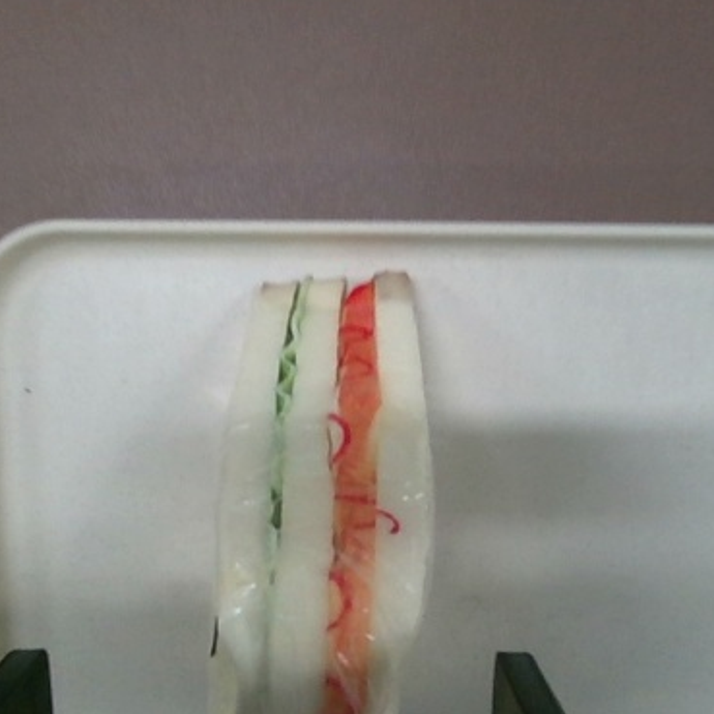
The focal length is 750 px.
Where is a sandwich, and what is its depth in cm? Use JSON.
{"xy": [320, 550], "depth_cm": 16.8}
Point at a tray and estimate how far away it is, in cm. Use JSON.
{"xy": [678, 434], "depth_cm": 23.9}
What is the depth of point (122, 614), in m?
0.252
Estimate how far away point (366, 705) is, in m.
0.158
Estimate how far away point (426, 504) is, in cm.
18.0
